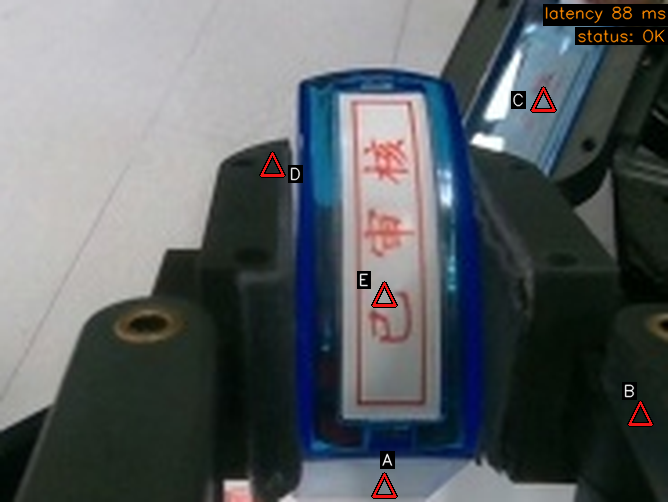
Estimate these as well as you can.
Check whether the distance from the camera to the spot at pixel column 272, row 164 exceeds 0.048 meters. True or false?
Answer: true
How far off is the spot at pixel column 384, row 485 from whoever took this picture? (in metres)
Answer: Its depth is about 0.108 meters.
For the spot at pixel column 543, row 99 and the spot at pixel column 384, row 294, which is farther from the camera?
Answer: I'd go with the spot at pixel column 543, row 99.
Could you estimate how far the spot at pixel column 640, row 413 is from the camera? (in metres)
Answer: Close to 0.073 meters.
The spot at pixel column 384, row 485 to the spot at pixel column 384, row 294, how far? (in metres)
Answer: Straight line: 0.029 meters.
